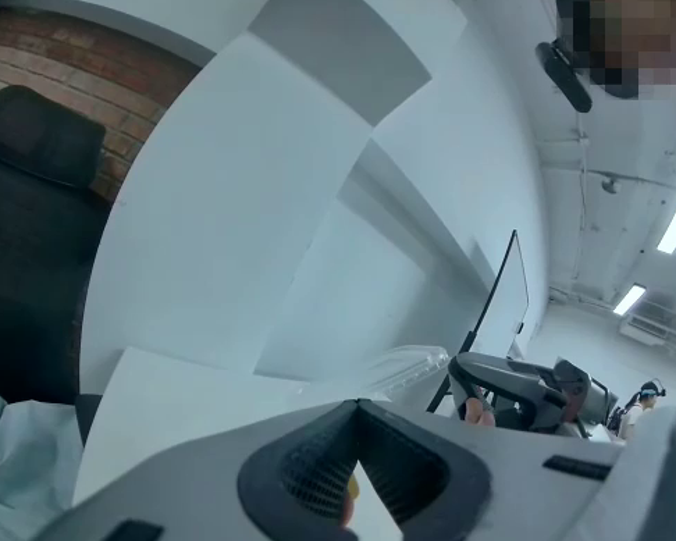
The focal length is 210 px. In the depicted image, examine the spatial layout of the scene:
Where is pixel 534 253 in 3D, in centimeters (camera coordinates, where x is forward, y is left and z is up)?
(182.1, -219.2, 26.2)

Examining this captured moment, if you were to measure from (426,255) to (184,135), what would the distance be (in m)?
1.018

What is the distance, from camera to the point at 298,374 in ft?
2.463

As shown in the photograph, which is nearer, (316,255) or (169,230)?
(169,230)

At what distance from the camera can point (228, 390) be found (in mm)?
368

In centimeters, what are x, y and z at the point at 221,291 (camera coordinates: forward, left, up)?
(41.1, 24.3, -3.9)

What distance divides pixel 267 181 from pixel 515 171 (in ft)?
5.439

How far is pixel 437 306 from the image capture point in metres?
1.157

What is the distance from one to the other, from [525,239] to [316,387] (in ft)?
6.848

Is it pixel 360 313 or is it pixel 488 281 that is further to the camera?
pixel 488 281

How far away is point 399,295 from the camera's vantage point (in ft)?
3.148

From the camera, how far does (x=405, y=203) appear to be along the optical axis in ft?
2.686

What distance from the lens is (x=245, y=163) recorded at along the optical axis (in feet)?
1.292

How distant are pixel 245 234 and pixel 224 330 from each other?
0.212 m

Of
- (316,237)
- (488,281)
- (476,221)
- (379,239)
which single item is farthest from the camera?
(488,281)

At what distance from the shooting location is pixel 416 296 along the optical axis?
3.386 ft

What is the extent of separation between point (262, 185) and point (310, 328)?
1.676 ft

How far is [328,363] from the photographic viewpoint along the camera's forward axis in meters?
0.817

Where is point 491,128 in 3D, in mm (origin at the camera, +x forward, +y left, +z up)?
(915, -834, 832)

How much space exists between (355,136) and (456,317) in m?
1.341

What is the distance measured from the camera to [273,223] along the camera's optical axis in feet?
1.456

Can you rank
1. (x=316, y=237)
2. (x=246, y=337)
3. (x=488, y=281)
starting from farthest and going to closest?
(x=488, y=281) > (x=316, y=237) > (x=246, y=337)

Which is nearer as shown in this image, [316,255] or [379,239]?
[316,255]
